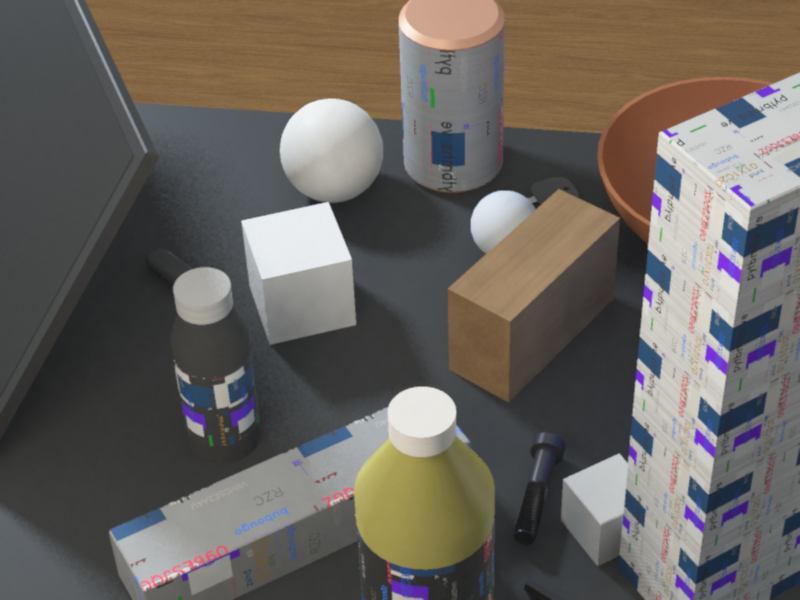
Guess how far the block @ (596,507) is from the lens. Answer in centimeters. Format: JSON
Answer:
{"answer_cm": 89.3}
Say the depth of the ball @ (331,150). Answer in centimeters. Format: JSON
Answer:
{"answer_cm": 108.2}
How far is the bottle @ (425,508) away from the block @ (596,507) (centimeters)? Format: JSON
Answer:
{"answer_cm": 15.7}
i need the depth for the spot at pixel (314,161)
Answer in centimeters. Format: JSON
Answer:
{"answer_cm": 108.4}
The bottle @ (425,508) — depth (centimeters)? Format: JSON
Answer:
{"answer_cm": 76.6}
What's the camera's distance to the spot at pixel (292,475) (centimeters)? Format: JSON
Answer:
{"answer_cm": 91.0}
